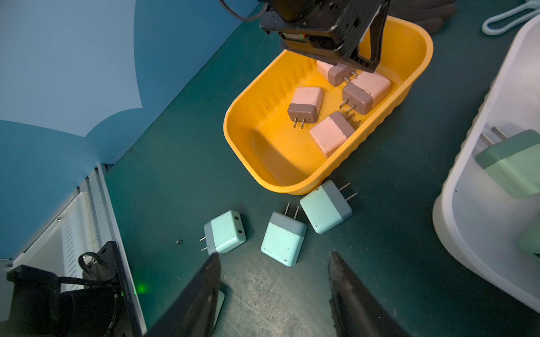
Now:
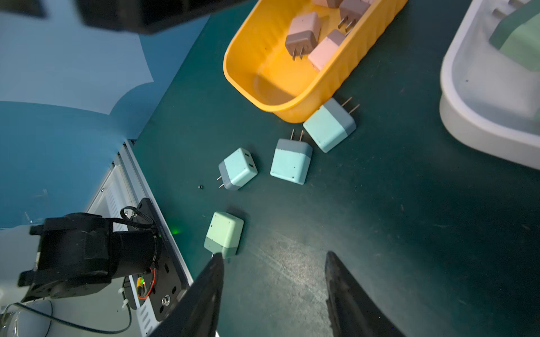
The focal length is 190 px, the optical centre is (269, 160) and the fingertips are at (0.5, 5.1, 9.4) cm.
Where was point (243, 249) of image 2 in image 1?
[220, 329]
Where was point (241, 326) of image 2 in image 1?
out of view
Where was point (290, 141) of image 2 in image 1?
[285, 218]
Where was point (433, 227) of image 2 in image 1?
out of view
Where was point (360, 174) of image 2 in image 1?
[353, 265]
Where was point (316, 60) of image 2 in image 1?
[318, 138]
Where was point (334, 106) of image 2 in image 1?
[332, 190]
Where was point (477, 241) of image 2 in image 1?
out of view
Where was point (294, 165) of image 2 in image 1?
[287, 247]
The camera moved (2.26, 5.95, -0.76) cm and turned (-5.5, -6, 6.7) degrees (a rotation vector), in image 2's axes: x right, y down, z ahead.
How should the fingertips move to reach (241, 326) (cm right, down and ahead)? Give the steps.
Same point in image 1: out of view, so can't triangulate
Depth by eye ≈ 22.9 cm
Right of the camera ≈ -3.4 cm
Down from the camera ≈ 18.7 cm
From the fingertips = (right, down, depth) - fingertips = (-3.4, 18.7, 22.9) - (0.5, 5.1, 9.4) = (-3.9, 13.6, 13.5) cm
If I closed now, would that point be between the fingertips? no
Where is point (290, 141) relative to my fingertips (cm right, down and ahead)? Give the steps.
Same point in image 1: (285, 218)
Lens distortion: small, but non-square pixels can throw off triangulation
Depth by eye ≈ 23.1 cm
Right of the camera ≈ 2.6 cm
Down from the camera ≈ -2.1 cm
From the fingertips = (right, down, depth) - fingertips = (2.6, -2.1, 23.1) - (0.5, 5.1, 9.4) = (2.1, -7.2, 13.7) cm
If I closed now, would that point be between the fingertips? no
